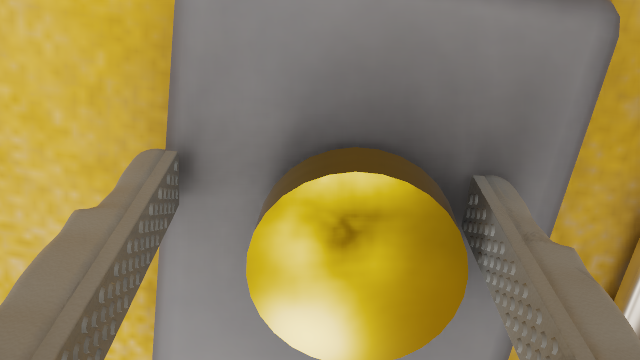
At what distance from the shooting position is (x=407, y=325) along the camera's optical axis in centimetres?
15.2

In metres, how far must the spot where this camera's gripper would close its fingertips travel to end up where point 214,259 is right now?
0.042

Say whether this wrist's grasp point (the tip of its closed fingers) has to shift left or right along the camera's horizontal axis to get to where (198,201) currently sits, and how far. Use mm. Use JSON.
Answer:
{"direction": "left", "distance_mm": 37}

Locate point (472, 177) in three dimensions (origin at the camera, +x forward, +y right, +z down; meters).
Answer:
(0.165, 0.042, -0.001)

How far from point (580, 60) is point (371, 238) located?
2.84 inches

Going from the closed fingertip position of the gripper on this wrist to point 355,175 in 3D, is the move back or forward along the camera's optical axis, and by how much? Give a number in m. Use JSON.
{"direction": "back", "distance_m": 0.028}

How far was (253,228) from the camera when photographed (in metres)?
0.177

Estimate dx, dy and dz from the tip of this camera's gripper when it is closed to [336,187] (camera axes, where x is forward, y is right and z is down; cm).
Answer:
(-2.8, 0.3, -0.1)

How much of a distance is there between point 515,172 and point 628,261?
68 millimetres

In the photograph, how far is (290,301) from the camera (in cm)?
15.1

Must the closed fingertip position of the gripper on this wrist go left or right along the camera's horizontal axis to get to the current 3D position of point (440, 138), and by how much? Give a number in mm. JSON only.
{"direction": "right", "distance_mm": 32}

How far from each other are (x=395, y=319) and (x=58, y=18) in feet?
0.436

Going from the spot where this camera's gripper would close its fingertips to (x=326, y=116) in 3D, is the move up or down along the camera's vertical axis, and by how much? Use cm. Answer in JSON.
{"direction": "up", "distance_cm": 2.0}

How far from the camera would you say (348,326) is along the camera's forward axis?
6.00 inches

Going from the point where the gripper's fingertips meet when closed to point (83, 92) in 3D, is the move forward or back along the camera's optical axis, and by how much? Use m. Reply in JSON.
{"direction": "forward", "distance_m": 0.020}

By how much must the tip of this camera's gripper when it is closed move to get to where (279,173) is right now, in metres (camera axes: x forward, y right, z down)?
(0.002, -0.013, -0.005)

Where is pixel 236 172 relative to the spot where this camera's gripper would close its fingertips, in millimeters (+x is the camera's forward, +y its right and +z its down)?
(2, -25, -5)

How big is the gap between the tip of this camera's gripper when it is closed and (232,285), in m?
0.044

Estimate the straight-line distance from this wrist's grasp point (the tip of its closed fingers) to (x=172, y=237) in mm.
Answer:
50

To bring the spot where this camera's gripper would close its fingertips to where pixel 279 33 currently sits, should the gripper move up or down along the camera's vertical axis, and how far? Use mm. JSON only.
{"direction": "up", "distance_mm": 41}
